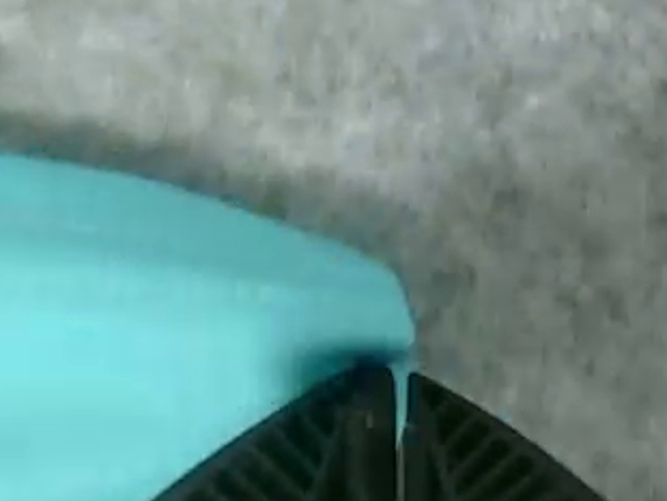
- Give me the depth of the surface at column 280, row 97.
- 123 mm
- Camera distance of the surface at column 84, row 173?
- 125 mm
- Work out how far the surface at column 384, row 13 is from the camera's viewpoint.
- 120 mm
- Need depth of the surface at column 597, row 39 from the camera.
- 119 mm
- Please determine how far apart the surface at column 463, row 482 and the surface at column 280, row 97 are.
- 52 mm
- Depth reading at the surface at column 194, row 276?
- 127 mm
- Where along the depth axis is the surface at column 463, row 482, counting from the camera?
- 107 mm
